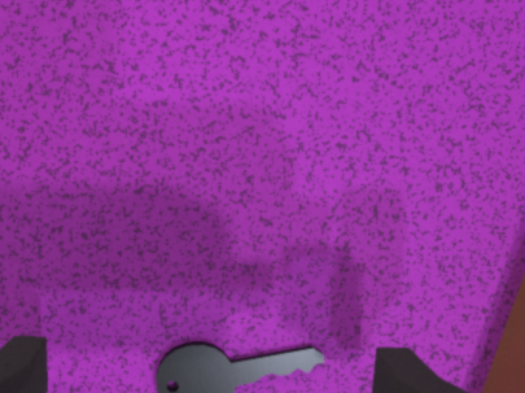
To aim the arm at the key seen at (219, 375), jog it 0.003 m right and 0.010 m down.
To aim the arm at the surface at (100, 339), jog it 0.036 m left and 0.002 m up.
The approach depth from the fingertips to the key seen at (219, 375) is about 0.014 m.
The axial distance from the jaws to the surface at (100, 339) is 0.016 m.
